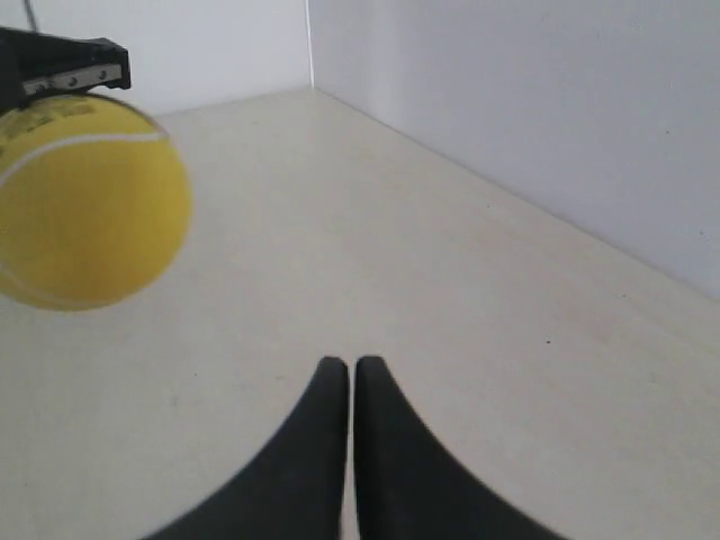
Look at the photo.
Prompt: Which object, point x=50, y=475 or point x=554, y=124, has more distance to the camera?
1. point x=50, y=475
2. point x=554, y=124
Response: 2

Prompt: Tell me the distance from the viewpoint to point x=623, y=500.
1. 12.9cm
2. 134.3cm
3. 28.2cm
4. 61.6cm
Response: 3

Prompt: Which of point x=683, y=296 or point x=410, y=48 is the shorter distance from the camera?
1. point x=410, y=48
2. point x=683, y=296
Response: 2

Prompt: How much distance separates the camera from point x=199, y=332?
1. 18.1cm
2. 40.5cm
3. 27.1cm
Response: 2

